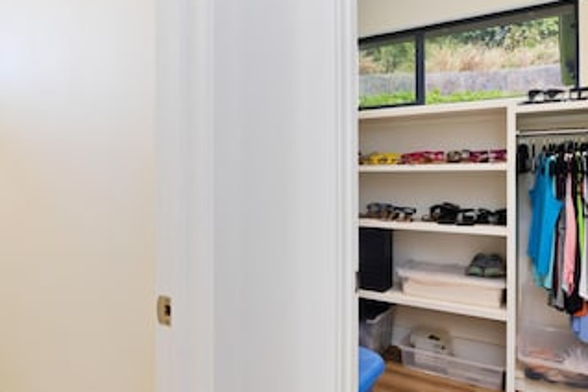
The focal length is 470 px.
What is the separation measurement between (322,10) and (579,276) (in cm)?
225

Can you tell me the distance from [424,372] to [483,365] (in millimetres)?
320

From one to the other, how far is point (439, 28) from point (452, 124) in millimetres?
648

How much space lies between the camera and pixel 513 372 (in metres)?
2.78

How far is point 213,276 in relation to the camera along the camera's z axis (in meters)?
0.84

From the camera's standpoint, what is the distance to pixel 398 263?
339 centimetres

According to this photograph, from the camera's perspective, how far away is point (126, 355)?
4.86 feet

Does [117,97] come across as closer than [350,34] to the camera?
No

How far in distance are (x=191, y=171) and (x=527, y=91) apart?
9.01 feet

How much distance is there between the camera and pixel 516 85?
3.13 metres

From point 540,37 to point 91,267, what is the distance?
2.80m

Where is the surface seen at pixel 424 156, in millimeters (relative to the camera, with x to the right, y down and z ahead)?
(756, -251, 3113)

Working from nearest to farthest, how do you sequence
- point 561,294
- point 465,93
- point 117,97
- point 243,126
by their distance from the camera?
point 243,126 → point 117,97 → point 561,294 → point 465,93

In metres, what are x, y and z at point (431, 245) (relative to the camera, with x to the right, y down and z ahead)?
(0.84, 0.31, 3.32)

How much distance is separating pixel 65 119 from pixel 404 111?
6.82 ft

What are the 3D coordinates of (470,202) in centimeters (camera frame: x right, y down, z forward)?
(105, 3, 321)

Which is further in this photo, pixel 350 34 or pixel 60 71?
pixel 60 71

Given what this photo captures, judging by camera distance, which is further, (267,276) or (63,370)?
(63,370)

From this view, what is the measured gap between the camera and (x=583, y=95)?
8.70ft

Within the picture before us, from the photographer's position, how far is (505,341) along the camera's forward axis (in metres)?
3.07

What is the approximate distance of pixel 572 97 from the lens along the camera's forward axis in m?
2.66

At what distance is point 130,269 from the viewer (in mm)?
1475

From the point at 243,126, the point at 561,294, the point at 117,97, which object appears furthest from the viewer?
the point at 561,294
